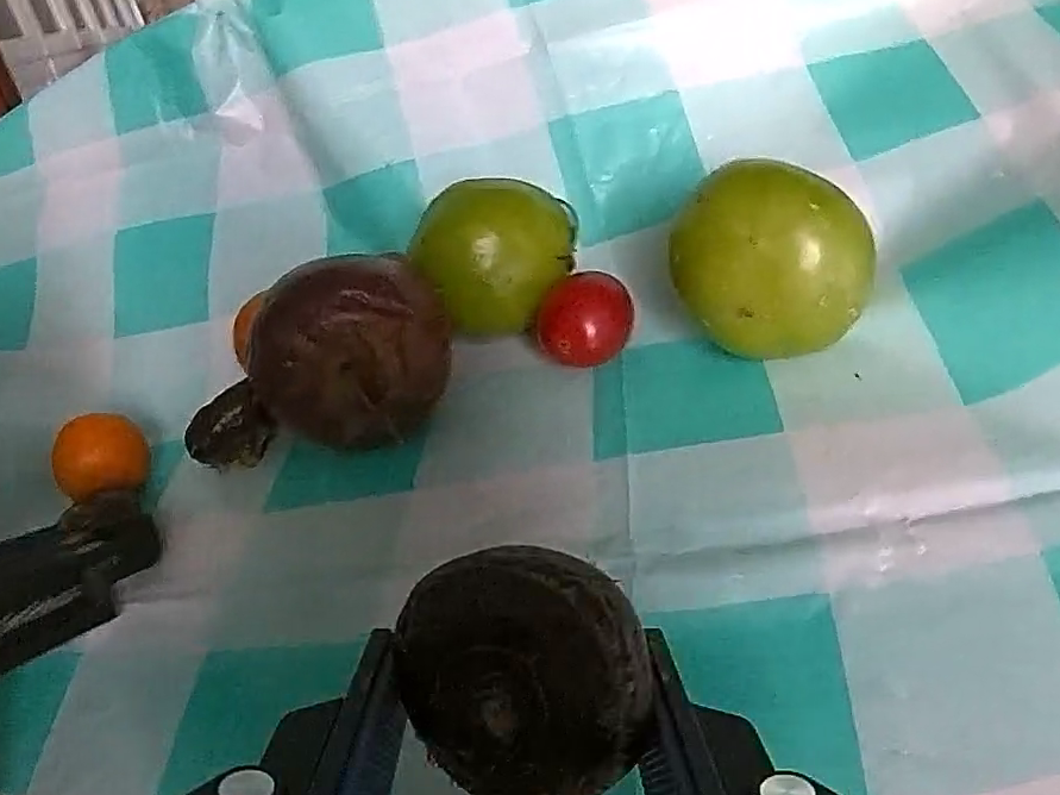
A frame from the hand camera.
### Is the x-value of the green fruit @ column 771, row 254 larger than that of the orange @ column 96, row 452 in the image? Format: JSON
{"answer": "yes"}

### In the camera image, which one lacks the other on its right side: the orange @ column 96, row 452 or the smooth red fruit @ column 585, row 318? Format: JSON
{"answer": "the smooth red fruit"}

### Does nudging the smooth red fruit @ column 585, row 318 on its left side, as the camera sees it, move it closer or farther, relative to the green fruit @ column 771, row 254? Format: JSON
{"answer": "closer"}

